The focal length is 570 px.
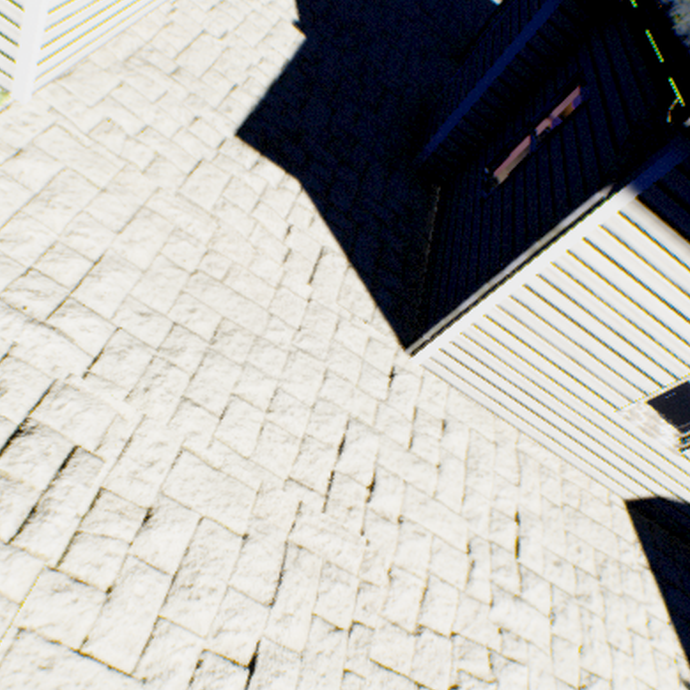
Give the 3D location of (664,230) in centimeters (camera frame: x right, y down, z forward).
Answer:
(263, -92, 520)

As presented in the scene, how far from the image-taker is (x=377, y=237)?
305 inches

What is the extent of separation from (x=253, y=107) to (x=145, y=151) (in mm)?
2237

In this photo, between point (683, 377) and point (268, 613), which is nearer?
point (268, 613)

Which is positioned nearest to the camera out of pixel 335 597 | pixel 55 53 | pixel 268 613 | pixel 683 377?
pixel 268 613

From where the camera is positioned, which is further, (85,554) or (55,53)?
(55,53)

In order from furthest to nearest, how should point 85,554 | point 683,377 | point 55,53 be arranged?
point 683,377 → point 55,53 → point 85,554

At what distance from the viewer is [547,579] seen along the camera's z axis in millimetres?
5986

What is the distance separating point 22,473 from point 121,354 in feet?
4.18

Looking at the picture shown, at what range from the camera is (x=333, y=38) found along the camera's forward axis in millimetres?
10556

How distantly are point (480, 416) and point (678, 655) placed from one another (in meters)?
3.41

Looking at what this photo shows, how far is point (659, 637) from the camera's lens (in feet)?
21.4

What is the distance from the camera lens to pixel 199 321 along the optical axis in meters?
5.16

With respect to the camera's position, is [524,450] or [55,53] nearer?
[55,53]

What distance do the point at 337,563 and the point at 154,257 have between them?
128 inches

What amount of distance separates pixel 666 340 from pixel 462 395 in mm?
2077

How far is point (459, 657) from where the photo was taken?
15.7ft

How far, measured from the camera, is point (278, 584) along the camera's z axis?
4.18 metres

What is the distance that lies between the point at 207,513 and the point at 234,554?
367 millimetres

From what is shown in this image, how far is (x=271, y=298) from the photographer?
19.4ft

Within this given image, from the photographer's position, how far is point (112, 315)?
464 cm

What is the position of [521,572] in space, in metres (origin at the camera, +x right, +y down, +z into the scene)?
(1.75, 2.33, 5.81)

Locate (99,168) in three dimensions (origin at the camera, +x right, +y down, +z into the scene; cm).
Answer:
(-244, -172, 550)
